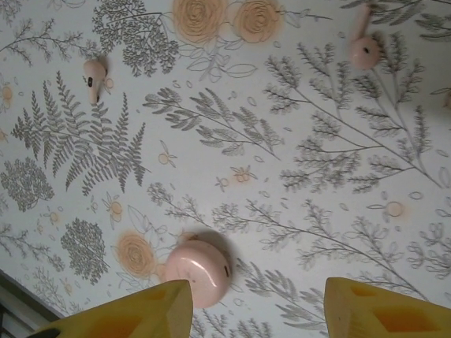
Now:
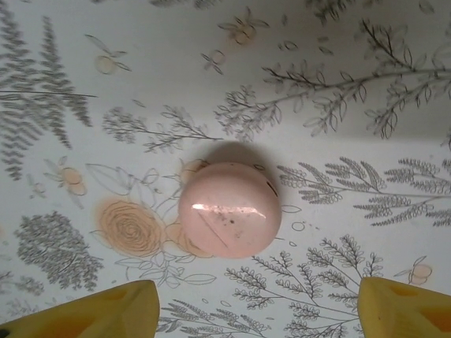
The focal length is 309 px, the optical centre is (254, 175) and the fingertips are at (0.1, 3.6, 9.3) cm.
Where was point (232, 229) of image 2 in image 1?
[192, 285]
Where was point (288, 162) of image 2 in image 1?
[244, 259]
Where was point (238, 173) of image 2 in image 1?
[209, 254]
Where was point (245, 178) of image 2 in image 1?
[212, 259]
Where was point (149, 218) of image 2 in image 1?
[150, 254]
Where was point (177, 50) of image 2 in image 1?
[204, 169]
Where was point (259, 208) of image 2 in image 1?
[214, 280]
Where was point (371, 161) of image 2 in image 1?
[293, 280]
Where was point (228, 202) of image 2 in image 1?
[196, 269]
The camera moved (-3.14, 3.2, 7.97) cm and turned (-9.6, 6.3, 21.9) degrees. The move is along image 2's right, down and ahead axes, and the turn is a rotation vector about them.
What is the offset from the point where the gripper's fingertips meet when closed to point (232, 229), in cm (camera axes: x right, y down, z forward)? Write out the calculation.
Same point in image 1: (192, 285)
Lens distortion: small
Corrected for the turn = (192, 285) rotated by (9.6, -6.3, -21.9) degrees = (196, 253)
Disparity in x = 196 − 232 = -36 px
Pixels from centre = 196 − 254 = -58 px
Depth = (focal length × move right − pixels from centre × move ahead) ÷ disparity = (309 × (-3.14) − (-58) × 7.97) ÷ (-36) = (-970.26 − (-462.26)) ÷ (-36) = -508 ÷ (-36) = 14.1 cm
Right of the camera = (x − centre x) × depth ÷ focal length = (232 − 254) × 14.1 ÷ 309 = -1.0 cm
Down from the camera = (y − centre y) × depth ÷ focal length = (229 − 175) × 14.1 ÷ 309 = 2.5 cm
From the fingertips = (right, down, depth) − fingertips = (-1.0, 2.5, 14.1) − (0.1, 3.6, 9.3) = (-1.1, -1.1, 4.8) cm
Between the fingers? no
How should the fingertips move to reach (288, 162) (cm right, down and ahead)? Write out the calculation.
Same point in image 1: (244, 259)
Lens distortion: small
Corrected for the turn = (244, 259) rotated by (9.6, -6.3, -21.9) degrees = (233, 211)
Disparity in x = 233 − 288 = -55 px
Pixels from centre = 233 − 254 = -21 px
Depth = (focal length × move right − pixels from centre × move ahead) ÷ disparity = (309 × (-3.14) − (-21) × 7.97) ÷ (-55) = (-970.26 − (-167.37)) ÷ (-55) = -802.89 ÷ (-55) = 14.6 cm
Right of the camera = (x − centre x) × depth ÷ focal length = (288 − 254) × 14.6 ÷ 309 = 1.6 cm
Down from the camera = (y − centre y) × depth ÷ focal length = (162 − 175) × 14.6 ÷ 309 = -0.6 cm
From the fingertips = (right, down, depth) − fingertips = (1.6, -0.6, 14.6) − (0.1, 3.6, 9.3) = (1.5, -4.2, 5.3) cm
Between the fingers? no
